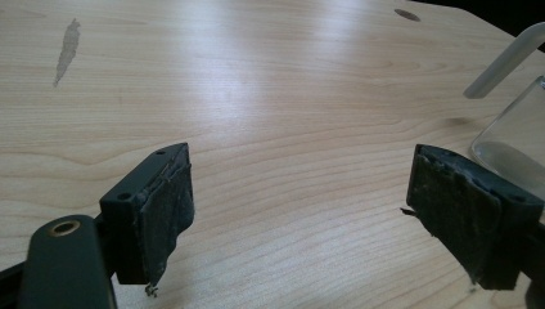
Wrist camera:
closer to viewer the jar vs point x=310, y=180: Point x=310, y=180.
